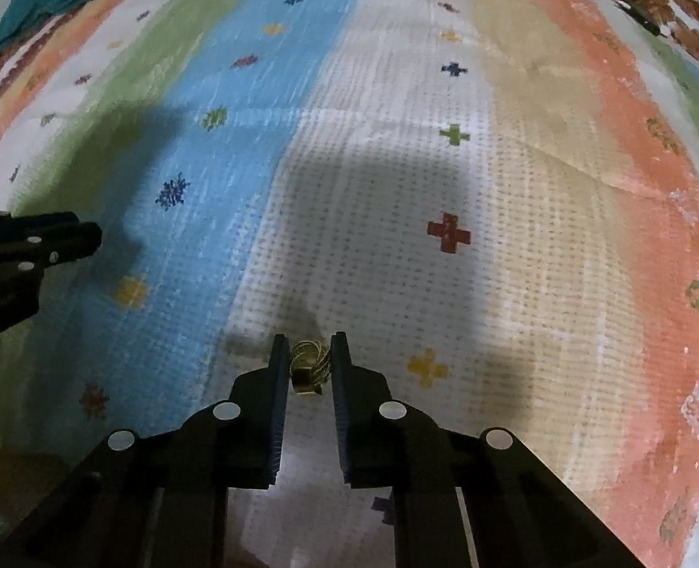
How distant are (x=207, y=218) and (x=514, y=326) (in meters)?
0.149

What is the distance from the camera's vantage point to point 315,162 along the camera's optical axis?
0.532 feet

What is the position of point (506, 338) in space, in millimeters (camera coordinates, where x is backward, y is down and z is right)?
(-131, 23, 65)

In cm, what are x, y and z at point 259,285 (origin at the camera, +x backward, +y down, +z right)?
(-14.3, 0.1, -3.8)

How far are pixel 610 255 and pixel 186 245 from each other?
21.4cm

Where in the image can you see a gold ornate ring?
[308, 366]

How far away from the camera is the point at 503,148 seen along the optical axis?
16.0cm

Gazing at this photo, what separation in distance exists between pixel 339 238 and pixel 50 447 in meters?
0.188

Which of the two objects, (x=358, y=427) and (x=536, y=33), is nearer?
(x=358, y=427)

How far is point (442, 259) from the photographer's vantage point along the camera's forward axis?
0.143 m

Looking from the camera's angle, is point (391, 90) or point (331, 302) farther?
point (391, 90)

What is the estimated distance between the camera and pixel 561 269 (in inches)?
5.47

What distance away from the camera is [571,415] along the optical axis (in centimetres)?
11.9

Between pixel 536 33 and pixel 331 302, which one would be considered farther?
pixel 536 33

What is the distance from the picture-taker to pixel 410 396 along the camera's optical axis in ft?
0.411

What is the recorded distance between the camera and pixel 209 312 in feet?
0.461

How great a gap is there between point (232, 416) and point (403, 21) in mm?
282

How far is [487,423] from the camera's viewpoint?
120 mm
